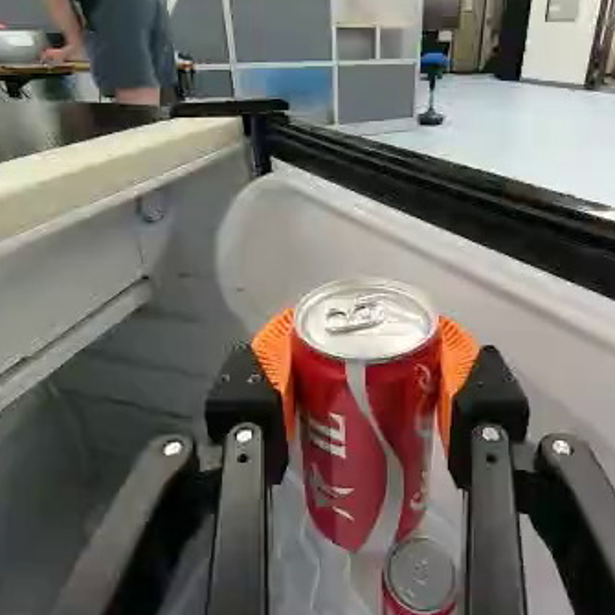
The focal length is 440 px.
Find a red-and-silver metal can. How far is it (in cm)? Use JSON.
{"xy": [364, 331], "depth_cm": 16.5}
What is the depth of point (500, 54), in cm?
831.6
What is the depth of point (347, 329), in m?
0.165
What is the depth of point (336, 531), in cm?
18.0
